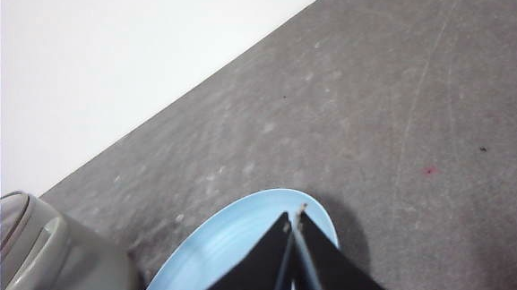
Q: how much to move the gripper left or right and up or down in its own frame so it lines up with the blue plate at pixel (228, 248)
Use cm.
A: 5.6 cm to the left, 13.9 cm down
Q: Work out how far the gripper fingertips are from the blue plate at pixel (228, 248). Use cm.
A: 23.3 cm
